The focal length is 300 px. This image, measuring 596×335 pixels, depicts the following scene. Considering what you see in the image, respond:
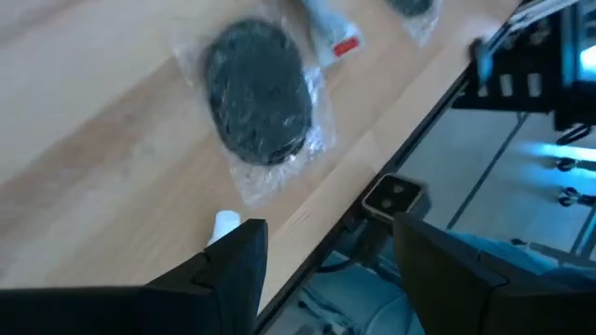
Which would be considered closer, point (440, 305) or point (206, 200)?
point (440, 305)

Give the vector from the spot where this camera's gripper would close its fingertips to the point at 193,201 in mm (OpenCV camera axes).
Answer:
(-81, 1, 89)

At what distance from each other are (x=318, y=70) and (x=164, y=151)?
0.412ft

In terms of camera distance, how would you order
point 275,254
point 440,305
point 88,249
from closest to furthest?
point 440,305, point 88,249, point 275,254

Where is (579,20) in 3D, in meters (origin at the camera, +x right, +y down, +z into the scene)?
(0.430, -0.231, 0.462)

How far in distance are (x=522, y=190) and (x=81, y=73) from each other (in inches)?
143.07

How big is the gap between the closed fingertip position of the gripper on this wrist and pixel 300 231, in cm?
15.0

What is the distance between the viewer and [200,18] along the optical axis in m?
0.178

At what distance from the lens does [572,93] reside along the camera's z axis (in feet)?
1.677

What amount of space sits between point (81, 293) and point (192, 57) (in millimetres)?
170

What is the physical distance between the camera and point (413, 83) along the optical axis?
0.300 meters

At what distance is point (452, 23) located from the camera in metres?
0.317

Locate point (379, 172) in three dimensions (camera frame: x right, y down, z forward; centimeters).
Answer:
(7.8, 0.2, 29.7)

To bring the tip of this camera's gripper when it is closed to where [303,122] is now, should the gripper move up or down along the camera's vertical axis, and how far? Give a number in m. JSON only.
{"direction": "up", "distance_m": 0.055}

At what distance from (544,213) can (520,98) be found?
375.3 cm

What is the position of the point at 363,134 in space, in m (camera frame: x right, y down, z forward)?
(0.058, -0.033, 0.275)

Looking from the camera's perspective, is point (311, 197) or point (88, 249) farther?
point (311, 197)

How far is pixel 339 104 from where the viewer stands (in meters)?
0.251

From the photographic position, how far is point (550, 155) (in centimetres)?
321.6

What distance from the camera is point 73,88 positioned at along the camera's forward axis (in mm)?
151

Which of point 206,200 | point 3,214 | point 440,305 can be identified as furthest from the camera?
point 206,200

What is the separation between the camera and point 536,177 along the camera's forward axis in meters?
3.094

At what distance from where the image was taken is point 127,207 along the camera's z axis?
176 millimetres

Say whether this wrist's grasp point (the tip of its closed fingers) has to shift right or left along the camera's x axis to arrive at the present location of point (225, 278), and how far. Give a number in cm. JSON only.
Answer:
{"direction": "left", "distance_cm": 2.6}

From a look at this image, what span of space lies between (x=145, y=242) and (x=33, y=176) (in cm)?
6.7

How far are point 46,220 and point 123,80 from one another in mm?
84

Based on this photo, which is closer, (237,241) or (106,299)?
(106,299)
